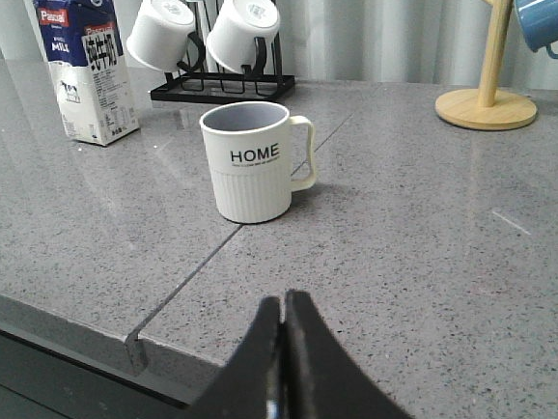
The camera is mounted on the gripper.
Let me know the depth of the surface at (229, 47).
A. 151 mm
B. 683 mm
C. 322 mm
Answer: B. 683 mm
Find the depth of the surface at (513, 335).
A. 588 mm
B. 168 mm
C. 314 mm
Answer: C. 314 mm
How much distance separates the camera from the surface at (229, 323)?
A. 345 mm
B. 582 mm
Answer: A. 345 mm
